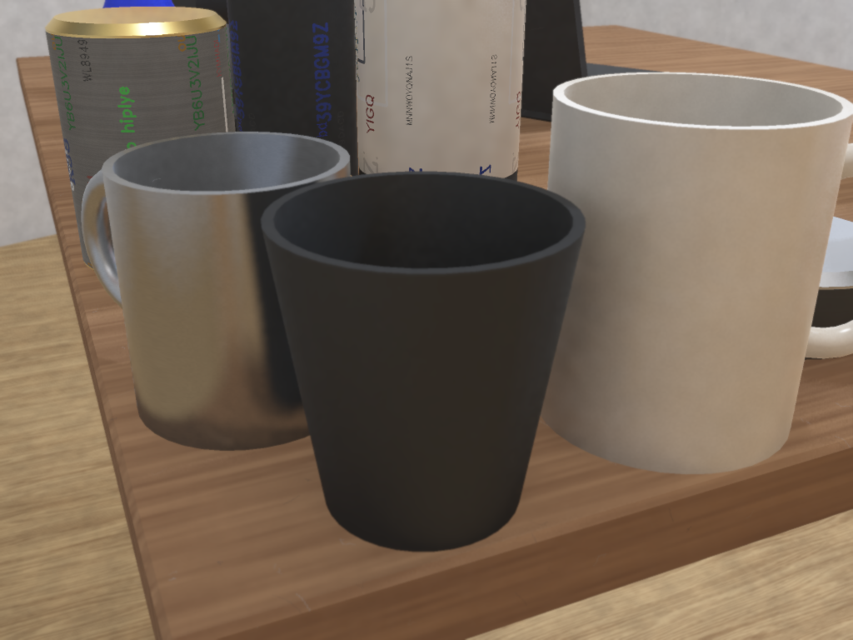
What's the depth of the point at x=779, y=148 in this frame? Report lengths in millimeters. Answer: 229 millimeters
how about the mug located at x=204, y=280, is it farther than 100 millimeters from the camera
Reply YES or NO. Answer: YES
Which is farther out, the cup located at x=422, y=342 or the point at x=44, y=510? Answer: the point at x=44, y=510
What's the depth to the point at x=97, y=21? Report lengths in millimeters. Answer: 361 millimeters
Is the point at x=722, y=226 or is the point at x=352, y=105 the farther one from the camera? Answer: the point at x=352, y=105
